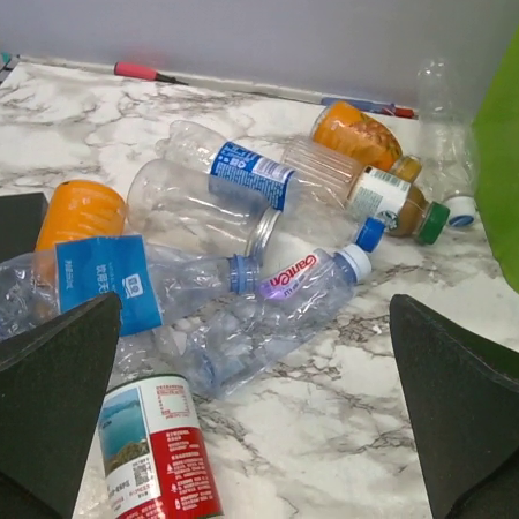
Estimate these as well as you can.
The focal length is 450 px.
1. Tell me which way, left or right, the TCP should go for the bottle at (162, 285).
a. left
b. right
a
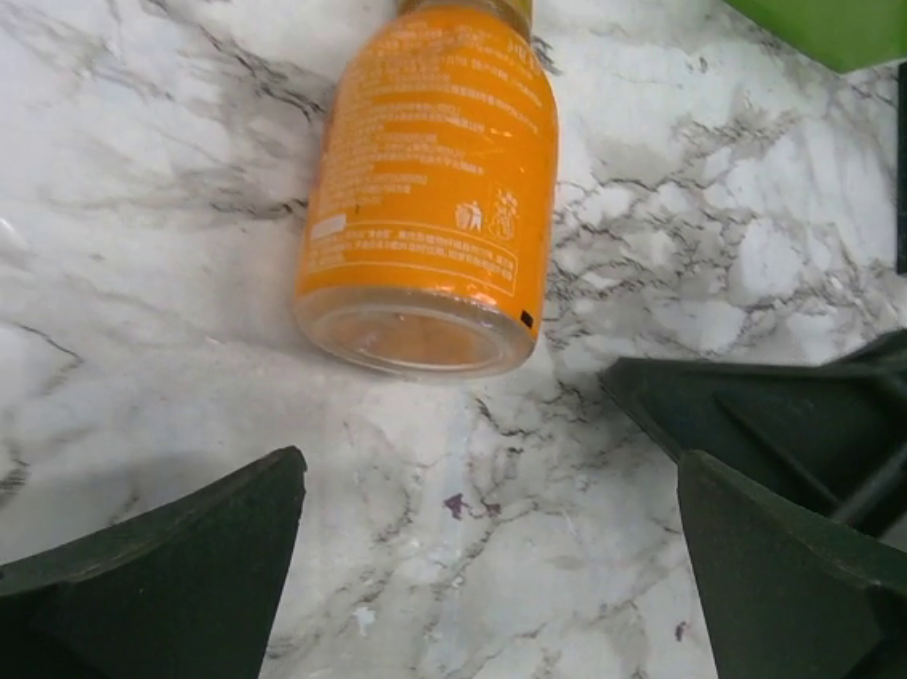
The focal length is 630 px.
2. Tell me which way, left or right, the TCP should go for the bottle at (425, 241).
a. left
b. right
a
